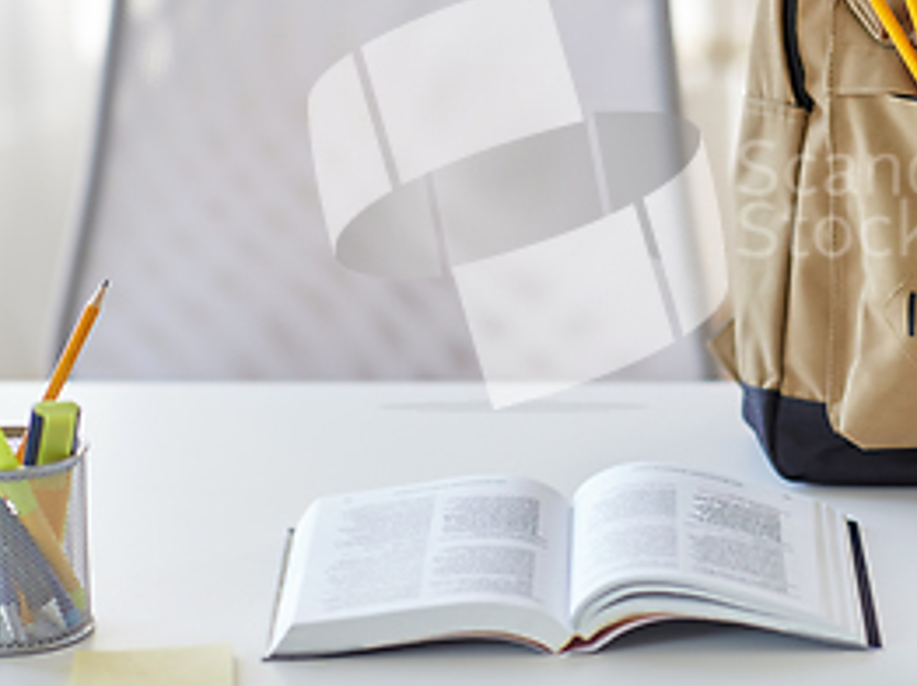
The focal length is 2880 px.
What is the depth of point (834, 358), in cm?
151.2
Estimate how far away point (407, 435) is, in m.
1.590
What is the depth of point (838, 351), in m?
1.512
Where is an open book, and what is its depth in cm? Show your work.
Pixel: (565, 565)
Endpoints: (285, 572), (859, 558)
Apparent size = sqrt((859 - 285)^2 + (572 - 558)^2) = 574 px
Actual size: about 26.9 cm
Distance from the camera = focal length * actual size / apparent size = 2880 * 26.9 / 574 = 135.0 cm
